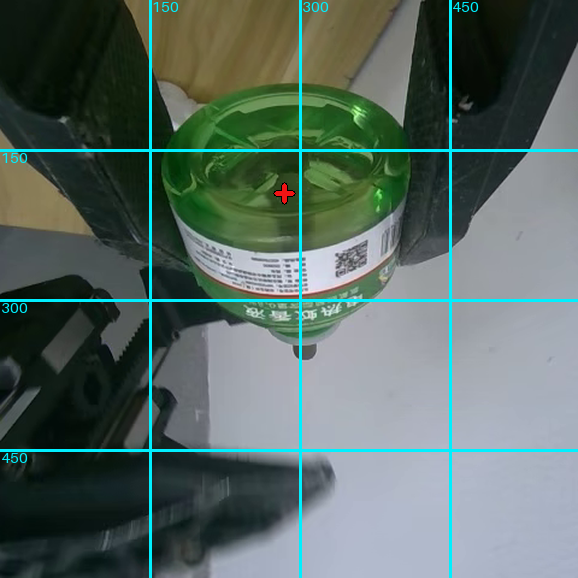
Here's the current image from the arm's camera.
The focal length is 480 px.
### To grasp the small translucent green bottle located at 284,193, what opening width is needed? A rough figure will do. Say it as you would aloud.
five centimetres

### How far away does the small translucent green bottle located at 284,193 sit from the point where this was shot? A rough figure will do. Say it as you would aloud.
seven centimetres

